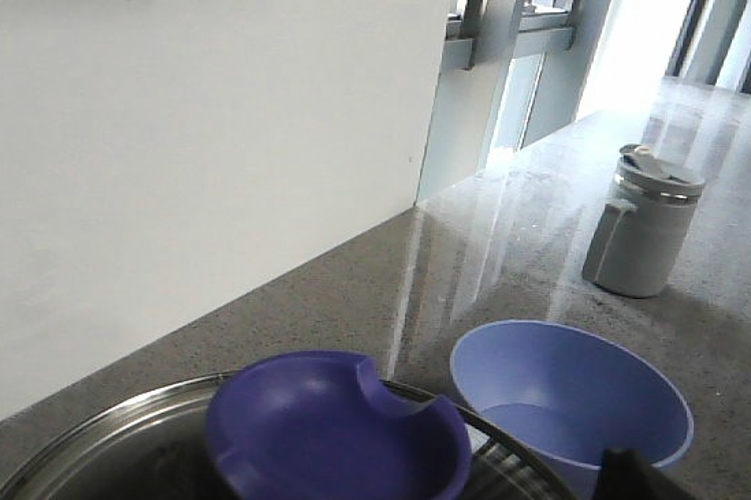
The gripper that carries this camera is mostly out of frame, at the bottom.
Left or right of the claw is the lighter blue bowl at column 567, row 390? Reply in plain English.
The side of the gripper that the lighter blue bowl at column 567, row 390 is on is the right.
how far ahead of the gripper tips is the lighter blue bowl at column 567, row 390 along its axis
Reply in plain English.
Looking down the gripper's axis, the fingertips are behind the lighter blue bowl at column 567, row 390 by 13.1 inches.
